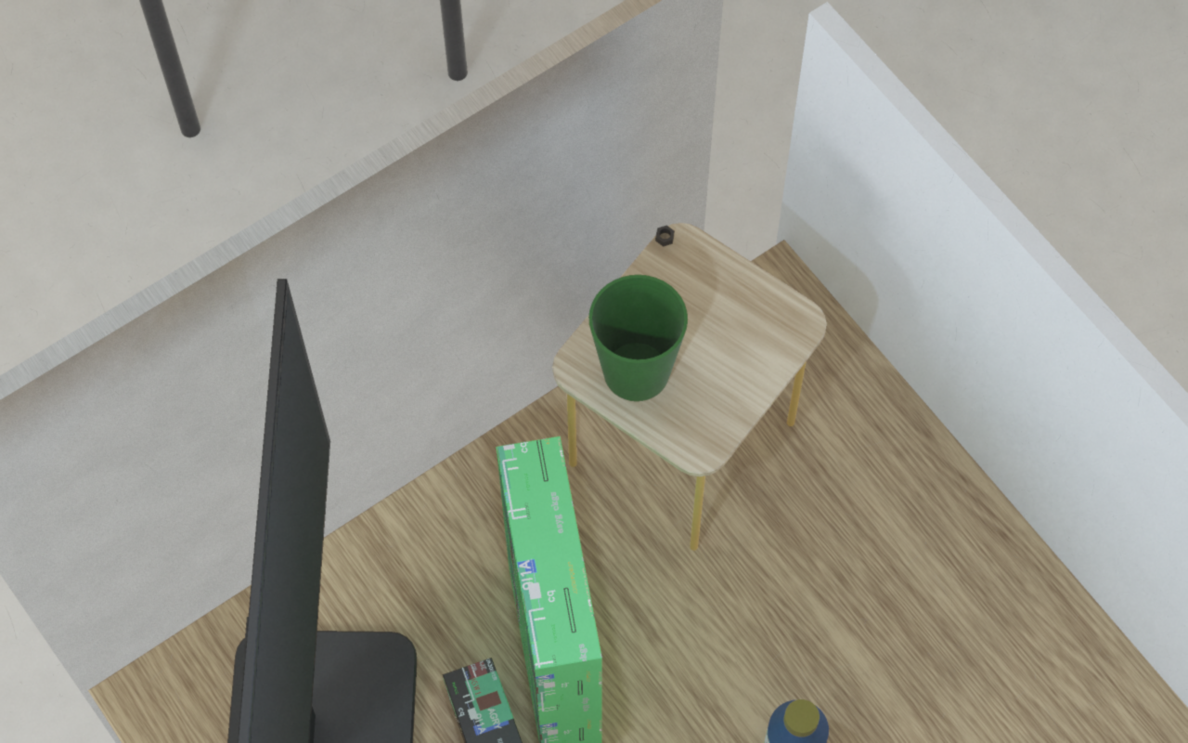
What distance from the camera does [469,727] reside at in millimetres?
2033

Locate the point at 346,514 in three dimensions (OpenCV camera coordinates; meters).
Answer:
(-0.280, 0.161, 2.546)

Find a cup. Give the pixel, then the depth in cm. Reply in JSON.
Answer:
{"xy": [638, 332], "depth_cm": 198.6}

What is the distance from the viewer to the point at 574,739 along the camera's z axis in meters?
2.000

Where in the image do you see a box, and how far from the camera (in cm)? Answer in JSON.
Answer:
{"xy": [551, 593], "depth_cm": 183.1}

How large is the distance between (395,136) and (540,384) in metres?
0.651

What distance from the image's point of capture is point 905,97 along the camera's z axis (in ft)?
6.276

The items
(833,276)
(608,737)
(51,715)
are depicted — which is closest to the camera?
(608,737)

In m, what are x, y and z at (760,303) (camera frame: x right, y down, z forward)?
(0.150, -0.061, 2.020)

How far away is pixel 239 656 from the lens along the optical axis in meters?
2.095

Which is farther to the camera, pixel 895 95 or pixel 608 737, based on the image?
pixel 608 737

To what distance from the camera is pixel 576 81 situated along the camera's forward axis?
209.0cm

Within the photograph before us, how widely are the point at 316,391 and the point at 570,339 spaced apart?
0.754ft

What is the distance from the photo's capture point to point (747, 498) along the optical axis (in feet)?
7.128

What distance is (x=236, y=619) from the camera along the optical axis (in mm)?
2121

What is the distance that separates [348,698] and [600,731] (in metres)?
0.249

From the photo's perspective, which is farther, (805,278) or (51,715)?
(51,715)

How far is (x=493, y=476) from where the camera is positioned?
218.3cm

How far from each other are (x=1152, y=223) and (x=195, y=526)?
1.425 metres
